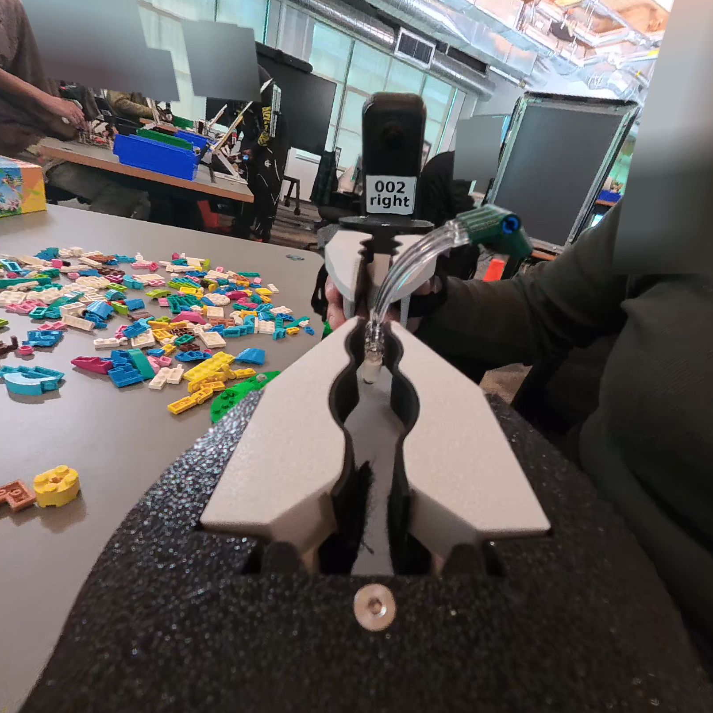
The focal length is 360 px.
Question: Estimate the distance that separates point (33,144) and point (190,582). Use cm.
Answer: About 210.4cm.

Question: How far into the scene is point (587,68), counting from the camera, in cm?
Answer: The depth is 465.3cm.

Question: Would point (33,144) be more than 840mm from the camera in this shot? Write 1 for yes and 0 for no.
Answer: 1

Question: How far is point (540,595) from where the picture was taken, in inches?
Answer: It's roughly 2.1in from the lens.

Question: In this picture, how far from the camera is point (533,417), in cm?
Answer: Roughly 58.3cm.

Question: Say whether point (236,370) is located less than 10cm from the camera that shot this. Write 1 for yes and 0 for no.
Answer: 0

